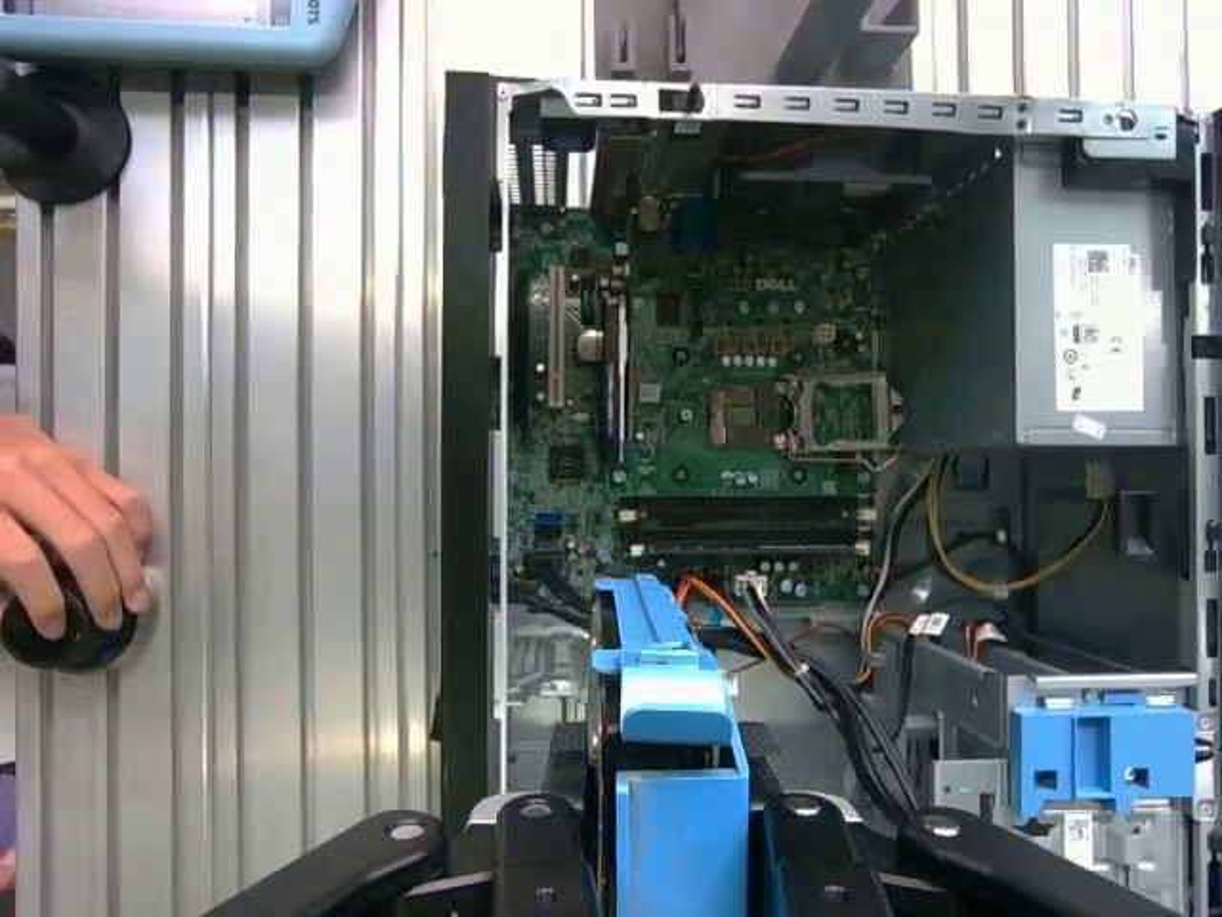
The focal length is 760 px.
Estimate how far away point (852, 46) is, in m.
0.48
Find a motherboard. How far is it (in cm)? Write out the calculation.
Pixel: (701, 411)
Endpoints: (700, 573), (703, 240)
Span in the image = sqrt((703 - 700)^2 + (573 - 240)^2) = 333 px
Physical span ≈ 20.7 cm
Distance = focal length * physical span / span in the image = 760 * 20.7 / 333 = 47.2 cm
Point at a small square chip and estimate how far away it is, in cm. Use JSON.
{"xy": [566, 459], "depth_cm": 46.8}
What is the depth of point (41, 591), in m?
0.39
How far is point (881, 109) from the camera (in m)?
0.33
